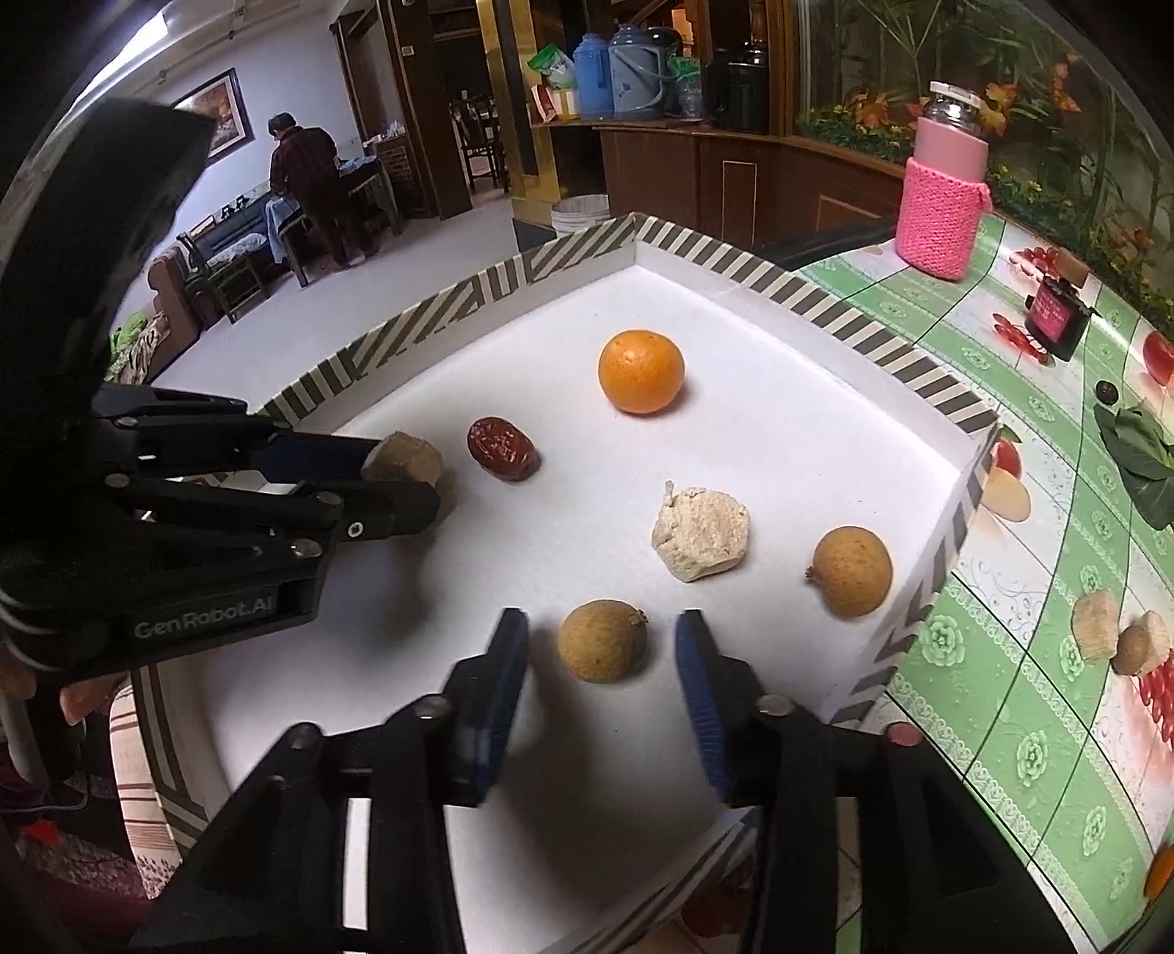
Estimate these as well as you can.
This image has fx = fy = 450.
A vertical partition drawn in the image halfway between the small orange at (642,365) and the small brown fruit at (850,568) splits the picture in two. Which part holds the small brown fruit at (850,568): left or right?
[a] right [b] left
-> [a]
Imagine a barrier running down the right edge of the frame. Which would be nearer to it sideways, the small brown fruit at (850,568) or the small orange at (642,365)?
[a] the small orange [b] the small brown fruit
-> [b]
